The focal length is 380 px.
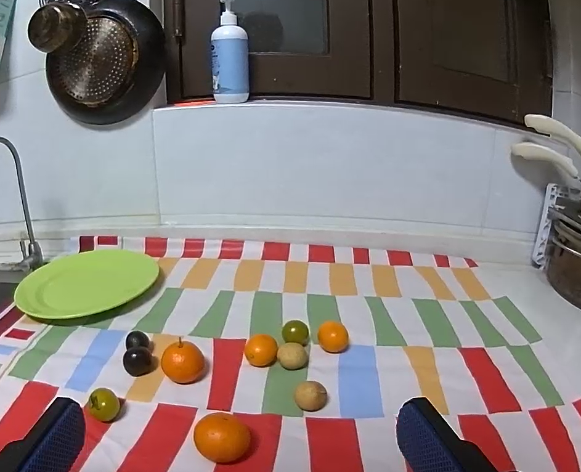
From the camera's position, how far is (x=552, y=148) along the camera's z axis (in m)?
0.577

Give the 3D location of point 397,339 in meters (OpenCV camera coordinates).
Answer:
(0.124, 0.115, 0.411)

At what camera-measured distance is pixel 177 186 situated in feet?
2.052

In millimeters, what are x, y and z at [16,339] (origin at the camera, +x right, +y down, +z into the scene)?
(-329, 117, 359)

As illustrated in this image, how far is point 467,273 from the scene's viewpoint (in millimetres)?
586

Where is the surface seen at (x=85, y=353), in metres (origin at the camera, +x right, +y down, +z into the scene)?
(-0.220, 0.123, 0.353)

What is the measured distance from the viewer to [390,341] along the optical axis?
1.336ft

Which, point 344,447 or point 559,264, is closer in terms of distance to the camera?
point 344,447

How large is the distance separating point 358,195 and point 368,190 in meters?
0.018

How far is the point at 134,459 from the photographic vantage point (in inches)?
9.17

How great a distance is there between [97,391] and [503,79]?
0.817 m

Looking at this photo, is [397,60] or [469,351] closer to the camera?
[469,351]

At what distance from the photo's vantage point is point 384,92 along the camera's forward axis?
0.639 m

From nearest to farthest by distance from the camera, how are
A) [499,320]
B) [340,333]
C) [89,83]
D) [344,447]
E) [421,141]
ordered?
1. [344,447]
2. [340,333]
3. [499,320]
4. [89,83]
5. [421,141]

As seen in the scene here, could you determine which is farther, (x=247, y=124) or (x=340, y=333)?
(x=247, y=124)

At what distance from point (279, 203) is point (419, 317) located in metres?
0.300

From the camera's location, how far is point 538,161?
1.979ft

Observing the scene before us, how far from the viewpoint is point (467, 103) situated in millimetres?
640

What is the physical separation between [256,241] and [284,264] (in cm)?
7.2

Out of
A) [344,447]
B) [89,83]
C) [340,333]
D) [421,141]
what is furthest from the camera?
[421,141]

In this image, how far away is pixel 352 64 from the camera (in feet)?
2.048

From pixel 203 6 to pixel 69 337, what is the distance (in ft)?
1.911

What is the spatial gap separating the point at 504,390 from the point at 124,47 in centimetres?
67.6
